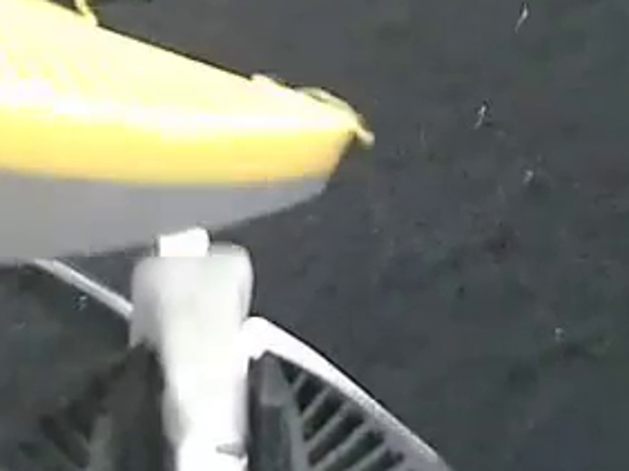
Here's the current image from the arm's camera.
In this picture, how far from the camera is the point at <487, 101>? 26 cm
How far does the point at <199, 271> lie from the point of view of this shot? 13 cm
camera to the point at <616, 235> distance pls 24 cm
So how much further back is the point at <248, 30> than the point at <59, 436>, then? 16 cm
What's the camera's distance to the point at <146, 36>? 26 cm
